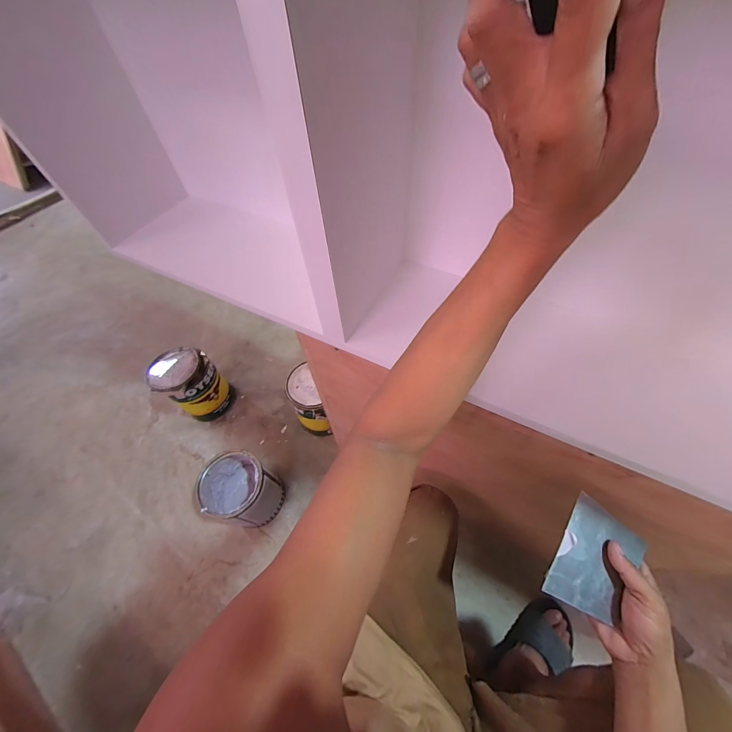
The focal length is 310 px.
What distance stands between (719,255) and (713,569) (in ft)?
1.381

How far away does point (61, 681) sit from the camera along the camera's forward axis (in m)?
0.730

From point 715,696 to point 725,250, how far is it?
0.511 metres

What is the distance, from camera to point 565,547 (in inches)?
14.37

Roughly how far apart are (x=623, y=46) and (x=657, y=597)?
471 millimetres

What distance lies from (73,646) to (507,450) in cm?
113.4

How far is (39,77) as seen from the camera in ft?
1.603

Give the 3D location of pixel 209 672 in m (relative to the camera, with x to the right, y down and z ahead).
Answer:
(-0.075, 0.147, 0.151)

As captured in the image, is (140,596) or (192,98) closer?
(192,98)

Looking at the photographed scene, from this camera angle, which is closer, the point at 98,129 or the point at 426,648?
the point at 426,648

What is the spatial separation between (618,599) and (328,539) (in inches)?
14.44

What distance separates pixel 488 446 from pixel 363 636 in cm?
32.3

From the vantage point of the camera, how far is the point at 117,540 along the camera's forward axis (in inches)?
35.33

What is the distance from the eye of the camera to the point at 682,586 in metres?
0.785

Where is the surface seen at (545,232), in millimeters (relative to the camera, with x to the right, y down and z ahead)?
(114, -85, 200)

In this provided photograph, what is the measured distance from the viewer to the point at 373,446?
28.6cm

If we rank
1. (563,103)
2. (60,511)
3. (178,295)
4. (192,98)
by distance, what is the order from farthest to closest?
1. (178,295)
2. (60,511)
3. (192,98)
4. (563,103)

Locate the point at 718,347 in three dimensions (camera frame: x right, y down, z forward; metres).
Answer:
(0.449, -0.023, 0.400)

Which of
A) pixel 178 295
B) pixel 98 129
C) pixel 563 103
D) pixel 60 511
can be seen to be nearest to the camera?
pixel 563 103

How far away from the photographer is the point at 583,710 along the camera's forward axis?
36.6cm

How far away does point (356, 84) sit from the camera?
0.325 meters

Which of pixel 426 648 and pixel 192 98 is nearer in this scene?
pixel 426 648

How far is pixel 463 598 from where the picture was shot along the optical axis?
79.1 centimetres
